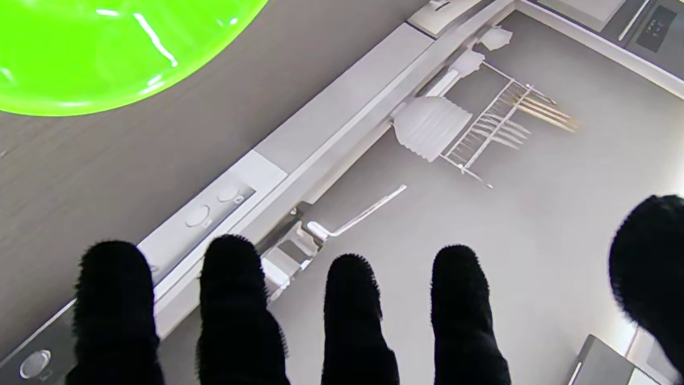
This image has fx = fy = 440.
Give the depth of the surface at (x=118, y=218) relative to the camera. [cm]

approximately 40.6 cm

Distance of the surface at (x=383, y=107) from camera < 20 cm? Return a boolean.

false

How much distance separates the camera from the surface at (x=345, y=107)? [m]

approximately 0.596 m

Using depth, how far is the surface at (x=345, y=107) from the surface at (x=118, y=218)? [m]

approximately 0.316 m

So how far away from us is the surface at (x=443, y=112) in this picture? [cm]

approximately 60.5 cm

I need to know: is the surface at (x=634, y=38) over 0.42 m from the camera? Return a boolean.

true

